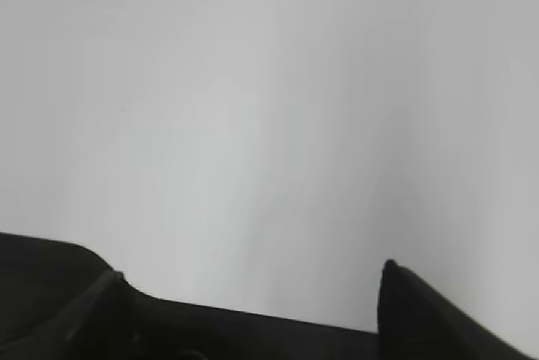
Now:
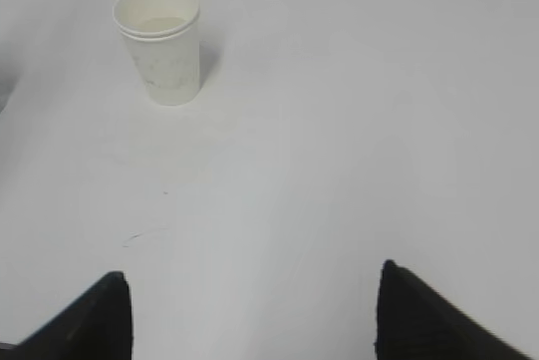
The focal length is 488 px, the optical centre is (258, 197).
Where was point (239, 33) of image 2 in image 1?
out of view
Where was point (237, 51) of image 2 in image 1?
out of view
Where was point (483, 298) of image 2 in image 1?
[529, 177]
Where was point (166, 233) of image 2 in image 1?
[152, 104]
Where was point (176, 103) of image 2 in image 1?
out of view
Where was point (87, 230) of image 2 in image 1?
[58, 102]
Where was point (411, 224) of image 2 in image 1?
[452, 85]
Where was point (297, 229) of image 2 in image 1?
[309, 95]
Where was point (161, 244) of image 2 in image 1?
[148, 118]
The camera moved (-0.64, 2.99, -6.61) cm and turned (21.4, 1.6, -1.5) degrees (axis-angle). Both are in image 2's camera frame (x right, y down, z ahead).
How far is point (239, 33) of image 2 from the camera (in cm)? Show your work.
In image 1: out of view, so can't triangulate
Depth by eye ~ 53.4 cm
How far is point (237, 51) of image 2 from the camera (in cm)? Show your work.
In image 1: out of view, so can't triangulate
Depth by eye ~ 51.8 cm
